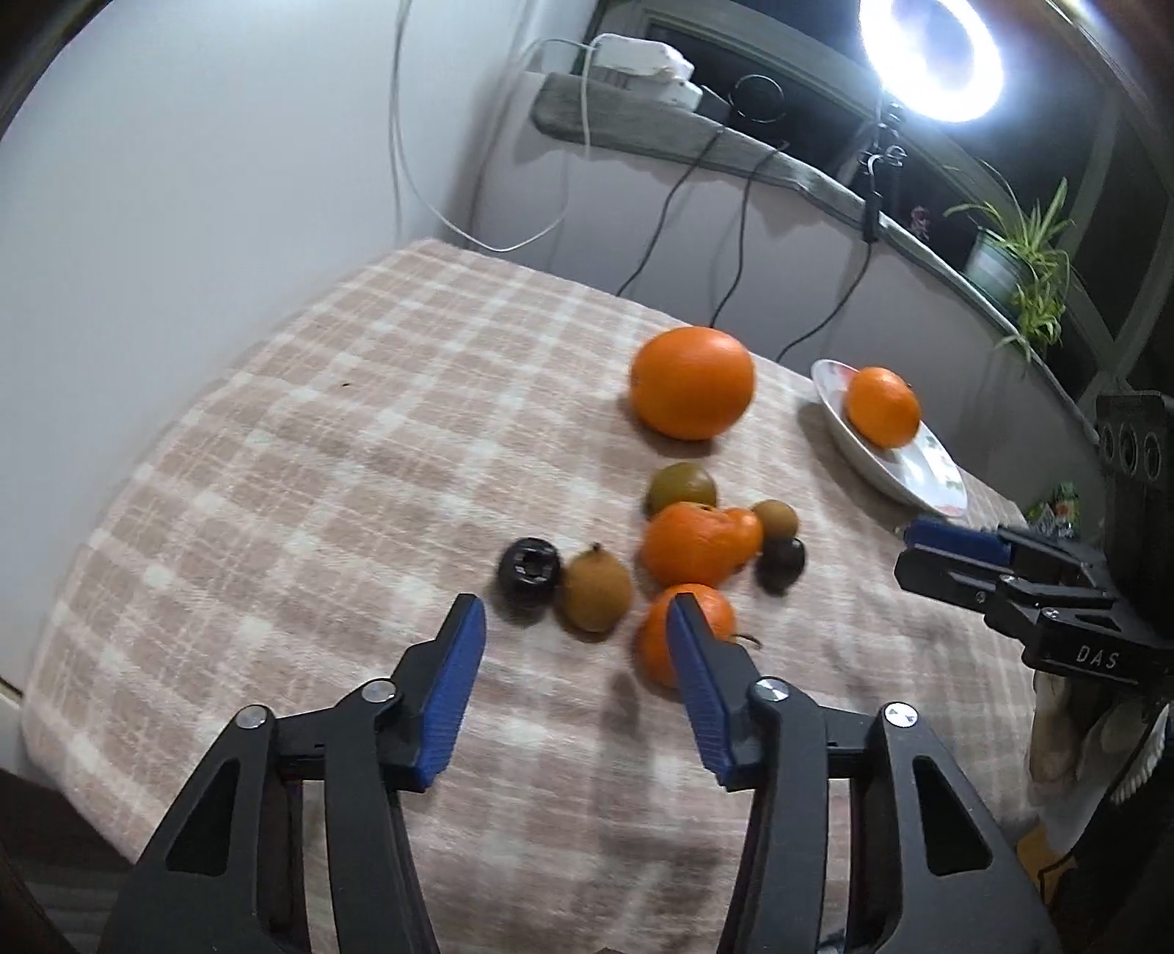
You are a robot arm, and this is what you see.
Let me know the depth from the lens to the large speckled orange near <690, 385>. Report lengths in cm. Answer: 21.9 cm
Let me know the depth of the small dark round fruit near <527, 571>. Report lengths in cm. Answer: 14.4 cm
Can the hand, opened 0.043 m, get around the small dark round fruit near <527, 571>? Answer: yes
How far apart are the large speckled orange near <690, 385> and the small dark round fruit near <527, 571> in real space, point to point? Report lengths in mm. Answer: 131 mm
